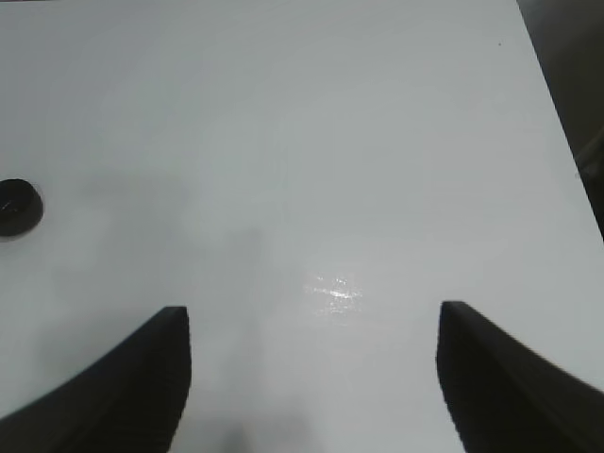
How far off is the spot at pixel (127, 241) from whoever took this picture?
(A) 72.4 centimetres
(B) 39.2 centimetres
B
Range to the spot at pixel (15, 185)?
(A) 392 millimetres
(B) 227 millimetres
A
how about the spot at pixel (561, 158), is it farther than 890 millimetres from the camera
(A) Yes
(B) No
B
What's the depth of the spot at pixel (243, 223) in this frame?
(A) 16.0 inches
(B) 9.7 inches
A
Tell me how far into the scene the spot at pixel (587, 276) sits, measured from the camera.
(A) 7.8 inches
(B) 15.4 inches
B
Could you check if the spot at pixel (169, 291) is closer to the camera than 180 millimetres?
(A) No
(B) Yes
A
